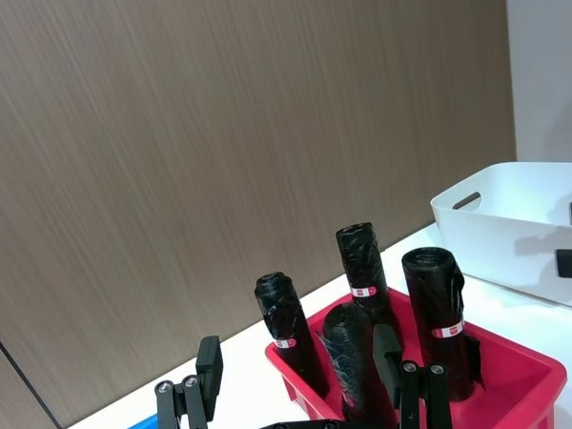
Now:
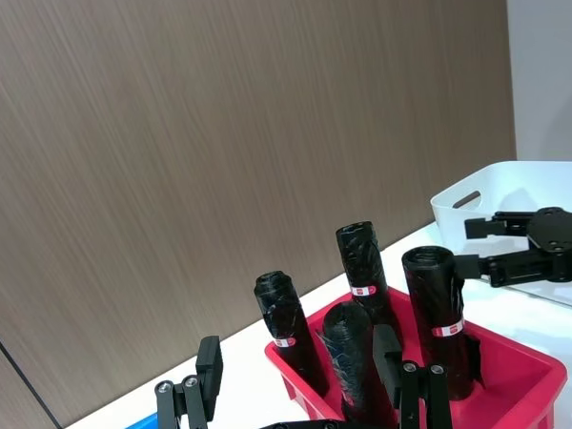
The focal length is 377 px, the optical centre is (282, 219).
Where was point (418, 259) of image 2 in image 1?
[419, 261]
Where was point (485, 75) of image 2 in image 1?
[485, 76]
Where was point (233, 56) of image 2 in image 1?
[233, 58]
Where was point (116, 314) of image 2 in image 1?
[117, 315]
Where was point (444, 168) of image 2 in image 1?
[444, 169]
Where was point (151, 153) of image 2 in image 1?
[151, 155]
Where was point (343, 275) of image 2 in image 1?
[344, 275]
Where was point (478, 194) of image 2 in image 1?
[478, 195]
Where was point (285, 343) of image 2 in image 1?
[285, 344]
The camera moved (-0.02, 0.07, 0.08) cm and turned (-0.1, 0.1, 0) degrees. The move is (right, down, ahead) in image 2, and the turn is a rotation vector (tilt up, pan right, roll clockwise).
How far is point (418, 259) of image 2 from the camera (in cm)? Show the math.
In image 1: (419, 261)
Lens distortion: small
Corrected for the turn = (419, 261) rotated by (0.1, -0.1, 0) degrees = (418, 260)
Shift in y = 260 - 259 = 1 px, too small to triangulate
Estimated depth ~ 34.5 cm
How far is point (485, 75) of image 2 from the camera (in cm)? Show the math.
In image 1: (485, 76)
Lens distortion: small
Corrected for the turn = (485, 76) rotated by (0.1, -0.1, 0) degrees = (484, 75)
Shift in x = 484 - 485 = -1 px, too small to triangulate
Estimated depth ~ 74.7 cm
